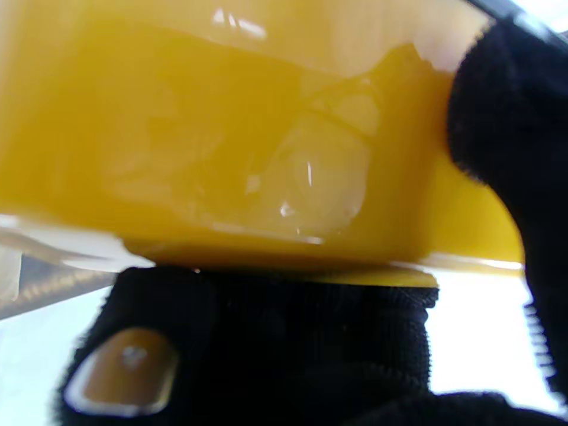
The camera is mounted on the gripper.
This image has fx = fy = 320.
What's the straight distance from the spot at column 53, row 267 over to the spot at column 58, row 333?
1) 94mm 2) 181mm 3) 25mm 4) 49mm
1) 94mm
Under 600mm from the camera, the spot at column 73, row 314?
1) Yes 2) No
1) Yes
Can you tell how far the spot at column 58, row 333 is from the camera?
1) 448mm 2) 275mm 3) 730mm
1) 448mm
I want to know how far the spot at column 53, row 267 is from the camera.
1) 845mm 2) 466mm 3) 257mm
2) 466mm
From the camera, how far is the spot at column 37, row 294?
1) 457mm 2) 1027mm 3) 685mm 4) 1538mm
1) 457mm
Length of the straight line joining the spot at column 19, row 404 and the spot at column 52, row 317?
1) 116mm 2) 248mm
1) 116mm
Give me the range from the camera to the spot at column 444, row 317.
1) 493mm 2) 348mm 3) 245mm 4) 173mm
1) 493mm
